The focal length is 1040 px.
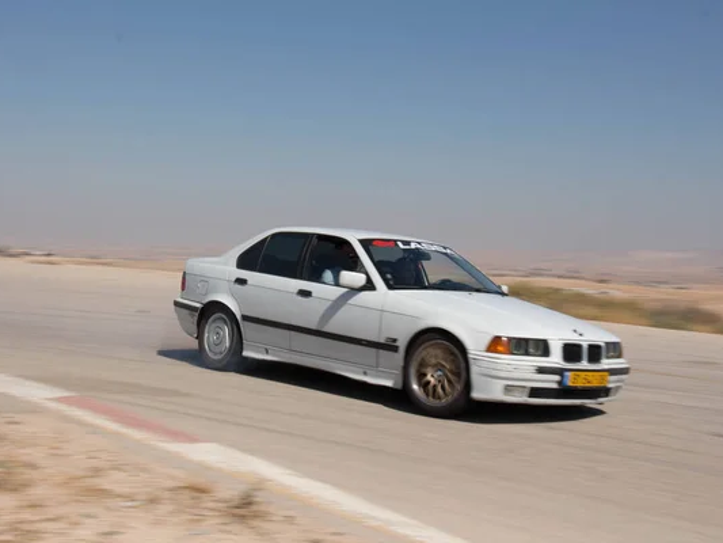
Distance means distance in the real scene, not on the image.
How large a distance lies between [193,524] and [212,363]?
19.6 ft

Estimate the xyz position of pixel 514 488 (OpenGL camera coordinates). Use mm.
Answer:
(937, -1323, -6351)

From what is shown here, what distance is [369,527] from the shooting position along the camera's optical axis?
206 inches

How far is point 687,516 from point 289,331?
15.6 ft

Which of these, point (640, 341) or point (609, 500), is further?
point (640, 341)

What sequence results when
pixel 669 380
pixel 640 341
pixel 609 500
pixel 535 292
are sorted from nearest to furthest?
pixel 609 500 < pixel 669 380 < pixel 640 341 < pixel 535 292

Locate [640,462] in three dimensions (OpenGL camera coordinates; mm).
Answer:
(1981, -1351, -7378)

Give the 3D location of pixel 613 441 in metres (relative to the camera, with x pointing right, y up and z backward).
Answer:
(1.96, -1.32, -8.08)

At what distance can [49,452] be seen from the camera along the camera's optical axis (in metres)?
6.06

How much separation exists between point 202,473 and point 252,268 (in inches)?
184

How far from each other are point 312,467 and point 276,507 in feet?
3.66

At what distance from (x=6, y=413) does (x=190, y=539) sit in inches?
128

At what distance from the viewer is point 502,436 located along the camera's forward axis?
26.4 ft

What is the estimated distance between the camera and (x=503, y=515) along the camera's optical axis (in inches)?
225

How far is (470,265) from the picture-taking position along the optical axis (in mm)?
10533

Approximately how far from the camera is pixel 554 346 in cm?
846

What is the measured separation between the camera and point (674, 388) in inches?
447

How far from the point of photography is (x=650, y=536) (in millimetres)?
5473

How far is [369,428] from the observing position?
8.02 meters

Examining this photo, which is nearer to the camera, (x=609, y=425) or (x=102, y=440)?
(x=102, y=440)

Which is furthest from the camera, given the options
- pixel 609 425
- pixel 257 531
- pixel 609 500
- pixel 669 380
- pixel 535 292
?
pixel 535 292

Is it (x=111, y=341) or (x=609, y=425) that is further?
(x=111, y=341)

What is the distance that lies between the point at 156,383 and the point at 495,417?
3175 millimetres
